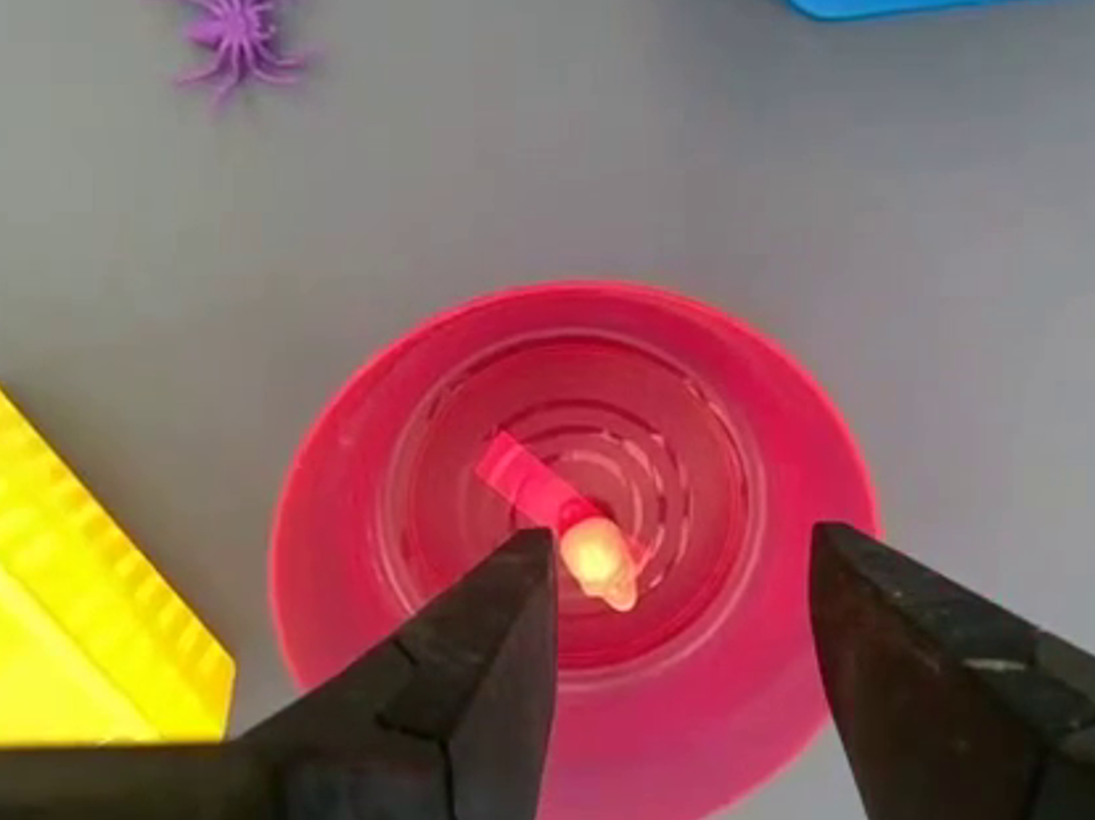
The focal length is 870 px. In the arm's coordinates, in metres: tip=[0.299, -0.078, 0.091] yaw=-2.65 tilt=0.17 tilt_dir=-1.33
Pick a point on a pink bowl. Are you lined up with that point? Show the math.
Pink bowl: at (644, 392)
Spot straight below the gripper: (625, 432)
Gap right in the image ≈ 0.004 m
Gap up in the image ≈ 0.009 m
Image right, in the arm's axes = (cos(yaw), sin(yaw)) = (cos(-2.65), sin(-2.65)) = (-0.882, -0.472)
Image up, in the arm's axes = (-sin(yaw), cos(yaw)) = (0.472, -0.882)
Move = gap right * image right + gap up * image up = 0.004 * (-0.882, -0.472) + 0.009 * (0.472, -0.882) = (0.001, -0.010) m
Goal = tip + move = (0.299, -0.078) + (0.001, -0.010) = (0.300, -0.088) m
Distance to move = sqrt(0.001^2 + (-0.010)^2) = 0.010 m
Lined up (within 0.02 m)? 0.010 < 0.02, so yes
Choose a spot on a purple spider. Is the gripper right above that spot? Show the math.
Purple spider: at (234, 27)
Spot straight below the gripper: (625, 432)
Gap right in the image ≈ -0.082 m
Gap up in the image ≈ 0.086 m
Image right, in the arm's axes = (cos(yaw), sin(yaw)) = (cos(-2.65), sin(-2.65)) = (-0.882, -0.472)
Image up, in the arm's axes = (-sin(yaw), cos(yaw)) = (0.472, -0.882)
Move = gap right * image right + gap up * image up = -0.082 * (-0.882, -0.472) + 0.086 * (0.472, -0.882) = (0.113, -0.037) m
Goal = tip + move = (0.299, -0.078) + (0.113, -0.037) = (0.412, -0.115) m
Distance to move = sqrt(0.113^2 + (-0.037)^2) = 0.119 m
Lined up (within 0.02 m)? 0.119 >= 0.02, so no
